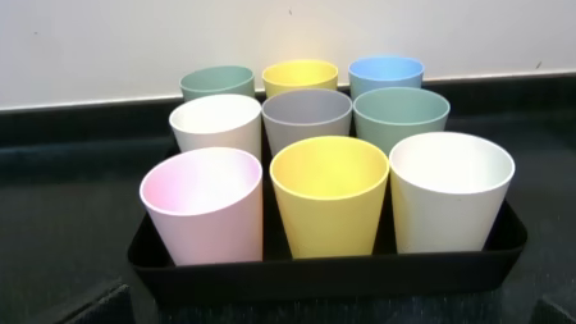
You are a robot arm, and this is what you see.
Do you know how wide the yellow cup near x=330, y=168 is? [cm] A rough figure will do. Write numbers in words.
seven centimetres

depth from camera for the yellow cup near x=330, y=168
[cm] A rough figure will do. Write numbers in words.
thirty-three centimetres

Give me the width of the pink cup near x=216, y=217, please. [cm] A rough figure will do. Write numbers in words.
seven centimetres

